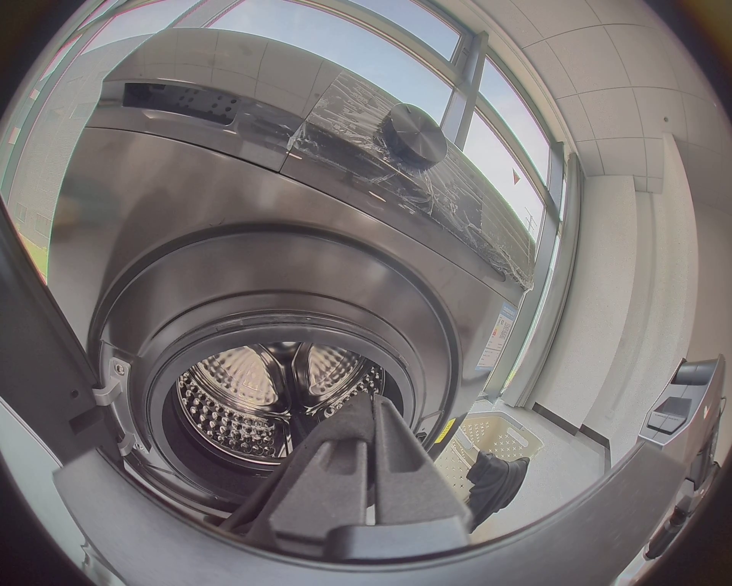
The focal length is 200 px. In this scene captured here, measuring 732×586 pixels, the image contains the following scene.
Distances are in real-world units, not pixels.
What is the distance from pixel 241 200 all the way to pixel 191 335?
0.106 meters

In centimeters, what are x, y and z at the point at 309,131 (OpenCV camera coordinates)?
(-3.8, -10.8, 10.7)

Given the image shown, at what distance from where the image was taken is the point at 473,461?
1.287 feet

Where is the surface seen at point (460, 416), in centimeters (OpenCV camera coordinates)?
(16.2, 21.2, 28.6)

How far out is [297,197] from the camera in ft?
0.400

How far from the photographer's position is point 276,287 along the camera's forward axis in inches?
5.55

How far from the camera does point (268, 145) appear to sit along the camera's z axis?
0.342 feet

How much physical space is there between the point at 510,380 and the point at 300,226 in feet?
7.353

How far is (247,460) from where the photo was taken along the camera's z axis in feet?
0.782

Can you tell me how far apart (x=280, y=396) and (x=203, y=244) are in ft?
1.618

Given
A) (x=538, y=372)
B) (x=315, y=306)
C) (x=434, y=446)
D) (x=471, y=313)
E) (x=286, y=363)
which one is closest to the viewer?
(x=315, y=306)

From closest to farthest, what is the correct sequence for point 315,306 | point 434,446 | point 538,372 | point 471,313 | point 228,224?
point 228,224, point 315,306, point 471,313, point 434,446, point 538,372

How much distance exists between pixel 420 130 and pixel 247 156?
13.3cm

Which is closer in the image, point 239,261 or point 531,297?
point 239,261

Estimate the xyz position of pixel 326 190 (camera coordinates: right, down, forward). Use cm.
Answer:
(-2.8, -7.2, 12.7)

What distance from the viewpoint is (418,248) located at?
0.168 metres

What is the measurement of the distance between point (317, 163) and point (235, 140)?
0.059 meters

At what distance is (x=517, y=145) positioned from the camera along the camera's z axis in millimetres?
1079

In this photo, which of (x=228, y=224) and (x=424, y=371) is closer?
(x=228, y=224)

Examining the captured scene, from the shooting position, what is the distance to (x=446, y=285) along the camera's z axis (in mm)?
193

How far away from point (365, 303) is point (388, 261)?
4.2cm

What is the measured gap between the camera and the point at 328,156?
0.393 feet

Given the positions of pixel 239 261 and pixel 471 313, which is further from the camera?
pixel 471 313
